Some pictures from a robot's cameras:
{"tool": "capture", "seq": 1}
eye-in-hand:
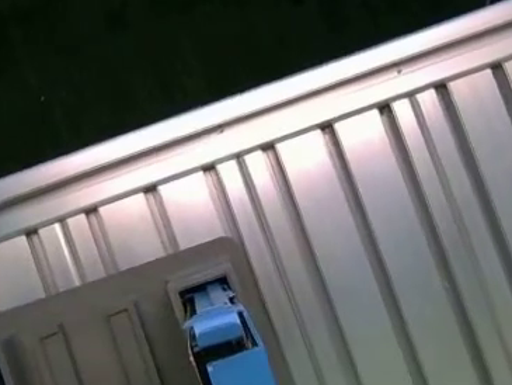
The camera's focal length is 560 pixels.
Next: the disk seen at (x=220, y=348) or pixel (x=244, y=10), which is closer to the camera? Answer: The disk seen at (x=220, y=348), it seems.
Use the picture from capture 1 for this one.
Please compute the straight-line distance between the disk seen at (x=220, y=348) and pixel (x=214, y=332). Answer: 7 millimetres or so.
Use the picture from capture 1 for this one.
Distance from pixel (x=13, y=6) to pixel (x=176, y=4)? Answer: It's about 346 millimetres.
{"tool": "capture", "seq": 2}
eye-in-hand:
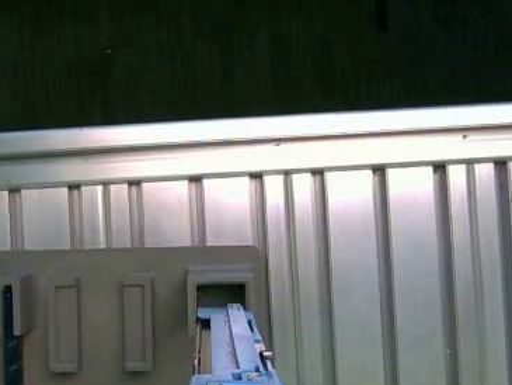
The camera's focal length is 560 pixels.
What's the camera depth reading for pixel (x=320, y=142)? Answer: Its depth is about 368 millimetres.
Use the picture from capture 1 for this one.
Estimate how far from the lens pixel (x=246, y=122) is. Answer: It's about 356 millimetres away.
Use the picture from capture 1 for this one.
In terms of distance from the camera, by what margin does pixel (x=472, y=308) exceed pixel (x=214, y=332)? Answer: Estimated 177 millimetres.
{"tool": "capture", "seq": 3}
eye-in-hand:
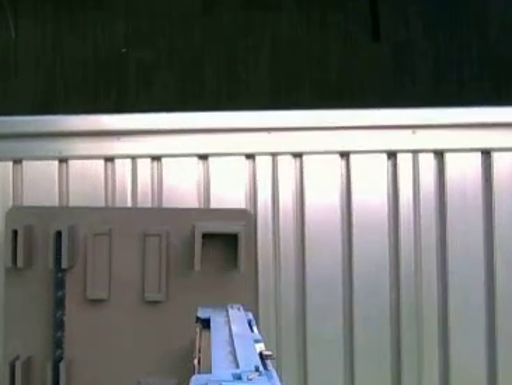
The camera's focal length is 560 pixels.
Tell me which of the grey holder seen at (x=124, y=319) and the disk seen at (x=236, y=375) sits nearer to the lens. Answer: The disk is closest.
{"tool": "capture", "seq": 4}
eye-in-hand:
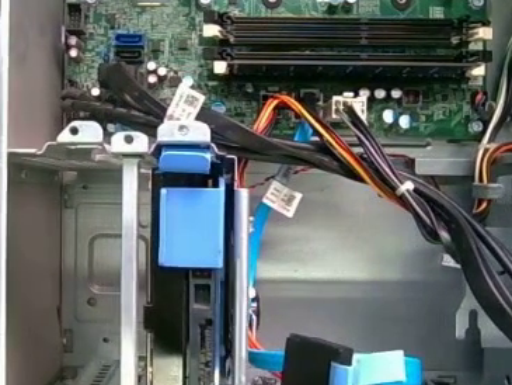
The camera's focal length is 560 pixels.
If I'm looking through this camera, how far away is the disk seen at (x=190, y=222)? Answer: Maybe 181 millimetres.
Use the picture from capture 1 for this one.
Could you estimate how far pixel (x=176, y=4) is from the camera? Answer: The camera is 1174 millimetres from pixel (x=176, y=4).
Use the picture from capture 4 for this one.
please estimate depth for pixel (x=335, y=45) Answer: Approximately 322 millimetres.
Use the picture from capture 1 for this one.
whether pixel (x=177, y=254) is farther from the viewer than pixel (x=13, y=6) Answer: no
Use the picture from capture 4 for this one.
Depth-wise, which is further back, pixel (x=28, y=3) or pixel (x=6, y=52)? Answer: It would be pixel (x=28, y=3).
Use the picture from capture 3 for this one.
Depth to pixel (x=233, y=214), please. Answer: Depth: 461 millimetres.
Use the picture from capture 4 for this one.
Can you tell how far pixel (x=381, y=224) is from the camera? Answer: Depth: 349 millimetres.
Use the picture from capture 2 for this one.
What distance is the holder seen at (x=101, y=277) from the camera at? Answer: 343 millimetres from the camera.
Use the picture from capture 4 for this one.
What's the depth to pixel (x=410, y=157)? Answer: Roughly 339 millimetres.
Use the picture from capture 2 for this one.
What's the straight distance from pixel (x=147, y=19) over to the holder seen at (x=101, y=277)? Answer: 935 millimetres or so.
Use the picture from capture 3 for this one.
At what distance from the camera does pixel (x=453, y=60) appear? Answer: Close to 1341 millimetres.
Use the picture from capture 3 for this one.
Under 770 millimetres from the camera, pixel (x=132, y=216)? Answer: yes
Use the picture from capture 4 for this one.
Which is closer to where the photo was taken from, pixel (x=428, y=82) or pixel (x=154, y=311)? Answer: Pretty sure it's pixel (x=154, y=311).
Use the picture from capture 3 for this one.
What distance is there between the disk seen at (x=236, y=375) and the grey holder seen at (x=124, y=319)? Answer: Best guess: 311 millimetres.
